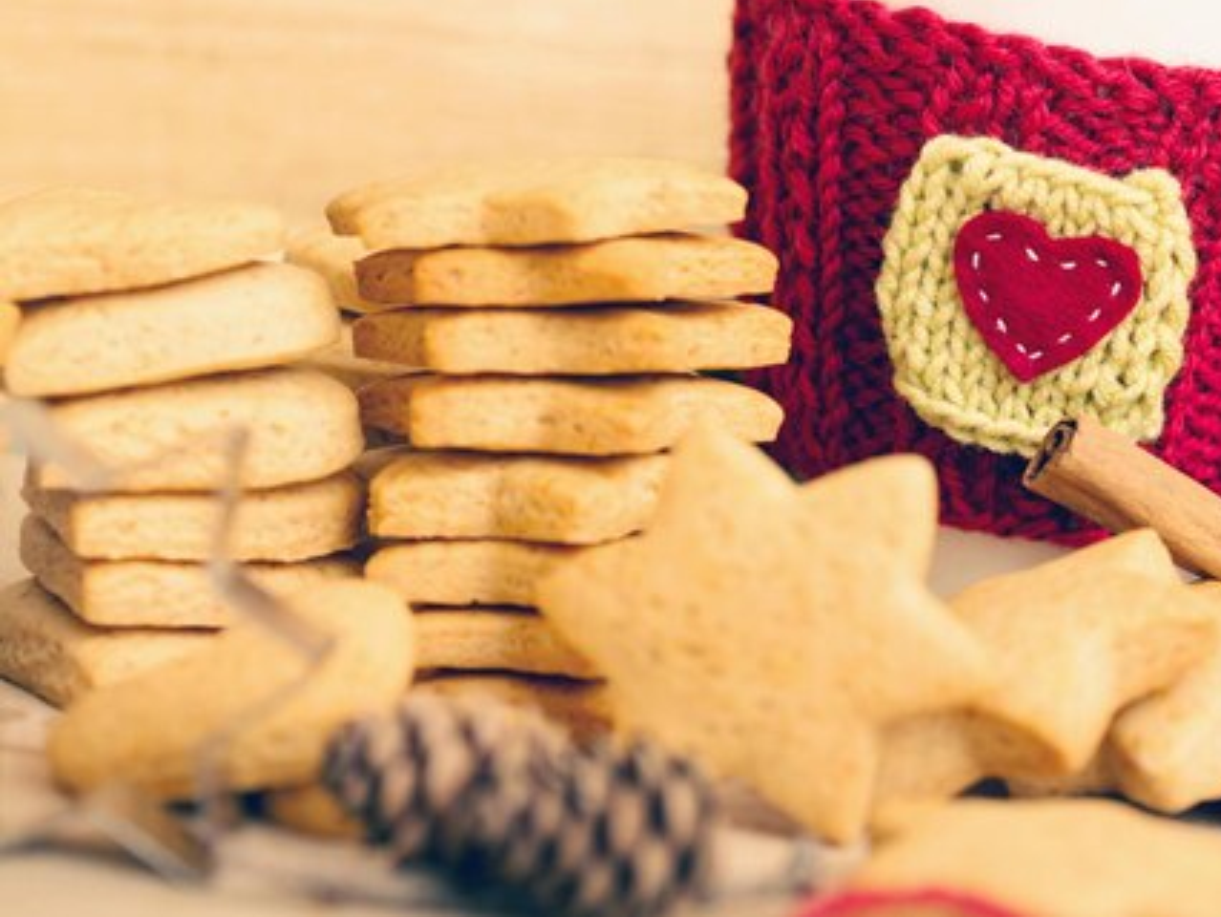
In this photo, of the star-shaped cookie at (775, 626) and the cinnamon stick at (1190, 522), the more distant one is the cinnamon stick.
From the image, the width of the red knitted heart at (1041, 290) is estimated at 2.5 centimeters.
Edge to edge, the star-shaped cookie at (775, 626) spans 5.3 centimeters.
The distance separating the star-shaped cookie at (775, 626) and the cinnamon stick at (1190, 522) is roughly 8.2 centimeters.
